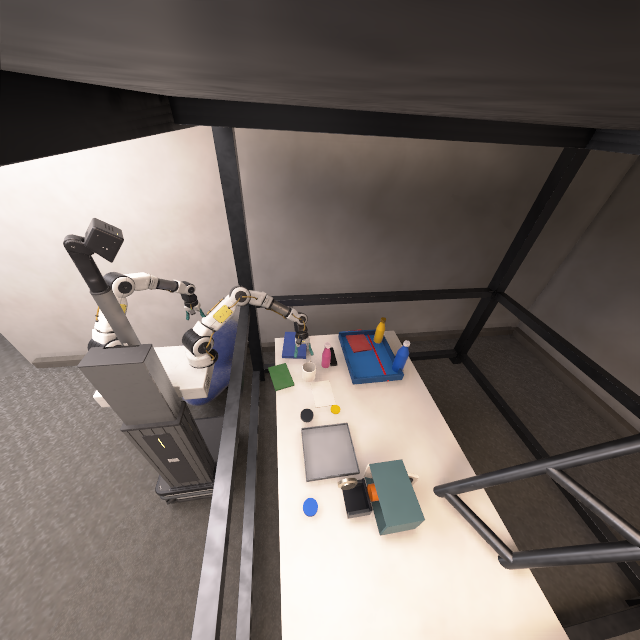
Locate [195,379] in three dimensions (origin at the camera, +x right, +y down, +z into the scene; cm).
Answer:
(-53.7, 25.6, 108.9)

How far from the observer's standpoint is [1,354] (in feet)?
7.83

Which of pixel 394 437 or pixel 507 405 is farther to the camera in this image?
pixel 507 405

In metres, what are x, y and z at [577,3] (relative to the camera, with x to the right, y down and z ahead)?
(0.030, -0.037, 0.029)

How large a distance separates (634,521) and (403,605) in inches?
78.45

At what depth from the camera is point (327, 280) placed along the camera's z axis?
223.6 cm

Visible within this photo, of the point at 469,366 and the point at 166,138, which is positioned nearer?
the point at 166,138

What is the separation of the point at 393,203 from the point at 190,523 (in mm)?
2497

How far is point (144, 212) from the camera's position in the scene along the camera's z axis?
1685mm

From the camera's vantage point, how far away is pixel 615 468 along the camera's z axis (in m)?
1.88

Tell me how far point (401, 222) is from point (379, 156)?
512 millimetres

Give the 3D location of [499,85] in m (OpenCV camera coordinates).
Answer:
(0.064, -0.083, 0.090)

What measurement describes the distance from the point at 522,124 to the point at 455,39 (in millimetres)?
774

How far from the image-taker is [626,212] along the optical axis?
204.2 cm

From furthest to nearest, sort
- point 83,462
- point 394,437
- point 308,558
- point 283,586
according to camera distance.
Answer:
1. point 83,462
2. point 394,437
3. point 308,558
4. point 283,586

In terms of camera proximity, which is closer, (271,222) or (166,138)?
(166,138)

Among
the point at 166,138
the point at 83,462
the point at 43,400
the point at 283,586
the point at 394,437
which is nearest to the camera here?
the point at 283,586

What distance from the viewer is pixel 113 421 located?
194.6 centimetres

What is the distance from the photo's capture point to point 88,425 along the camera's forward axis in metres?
1.91

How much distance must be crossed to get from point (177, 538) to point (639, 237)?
3852mm

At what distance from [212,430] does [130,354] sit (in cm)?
105.4

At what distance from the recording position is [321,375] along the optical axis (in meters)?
1.48

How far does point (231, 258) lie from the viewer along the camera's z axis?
197.5 cm
